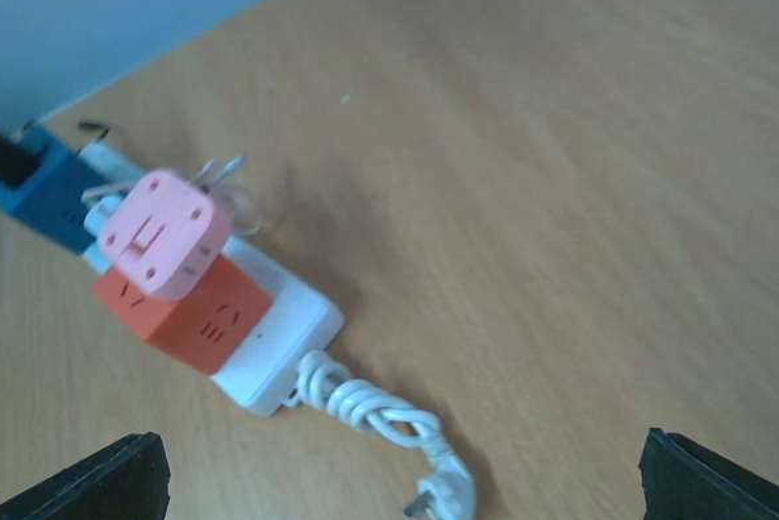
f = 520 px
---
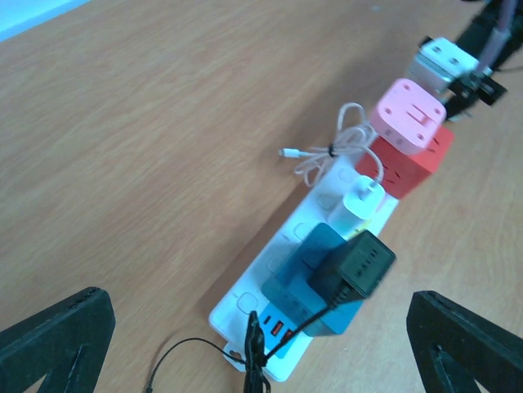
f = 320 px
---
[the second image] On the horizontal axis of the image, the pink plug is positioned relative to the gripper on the right.
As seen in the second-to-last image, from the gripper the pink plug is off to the left.
